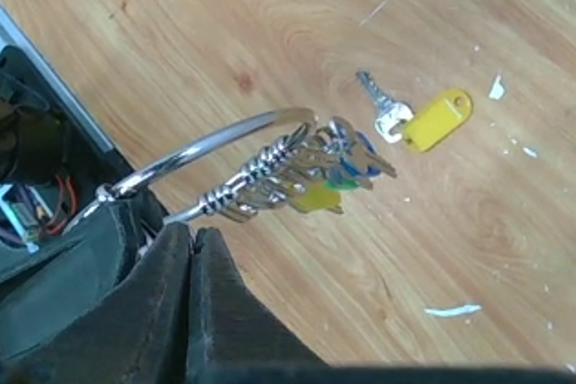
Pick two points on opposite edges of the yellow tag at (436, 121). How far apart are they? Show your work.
Physical size: about 4.6 cm
Edges: (408, 143), (469, 96)
Size in pixels = sqrt((469 - 408)^2 + (143 - 96)^2) = 77 px
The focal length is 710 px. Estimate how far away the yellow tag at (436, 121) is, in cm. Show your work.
Distance from the camera = focal length * physical size / size in pixels = 710 * 4.6 / 77 = 42.4 cm
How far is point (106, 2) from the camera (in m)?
0.587
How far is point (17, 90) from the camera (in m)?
0.611
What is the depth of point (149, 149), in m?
0.562
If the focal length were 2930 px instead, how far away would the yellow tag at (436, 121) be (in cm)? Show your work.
Distance from the camera = focal length * physical size / size in pixels = 2930 * 4.6 / 77 = 175.0 cm
